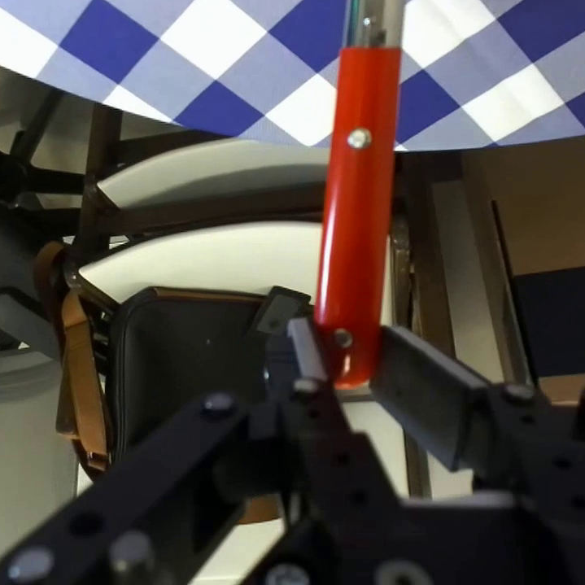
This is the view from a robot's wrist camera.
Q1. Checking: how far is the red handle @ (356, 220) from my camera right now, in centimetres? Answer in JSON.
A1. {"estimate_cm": 15.5}

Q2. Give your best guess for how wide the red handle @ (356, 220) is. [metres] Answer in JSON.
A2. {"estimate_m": 0.017}

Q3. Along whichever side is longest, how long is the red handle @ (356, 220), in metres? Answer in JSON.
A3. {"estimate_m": 0.089}

